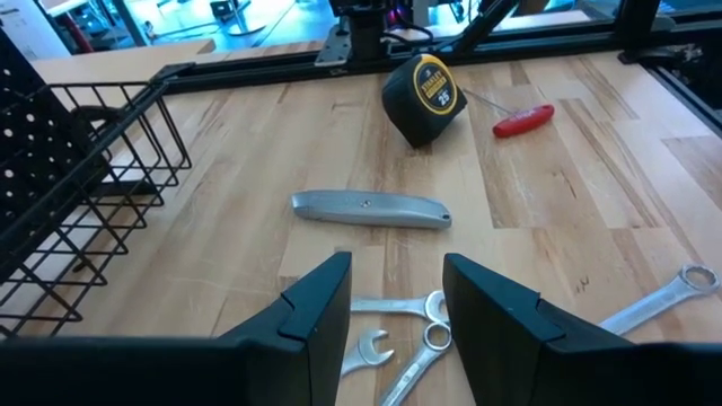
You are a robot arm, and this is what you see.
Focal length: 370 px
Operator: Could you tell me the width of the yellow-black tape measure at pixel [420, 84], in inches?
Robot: The yellow-black tape measure at pixel [420, 84]: about 3.2 in.
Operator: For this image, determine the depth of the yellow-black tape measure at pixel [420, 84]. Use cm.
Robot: About 36.6 cm from the camera.
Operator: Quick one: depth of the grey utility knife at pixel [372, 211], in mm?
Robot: Estimated at 316 mm.
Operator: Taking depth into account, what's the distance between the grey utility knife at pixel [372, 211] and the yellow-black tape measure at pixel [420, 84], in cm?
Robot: Best guess: 14.5 cm.
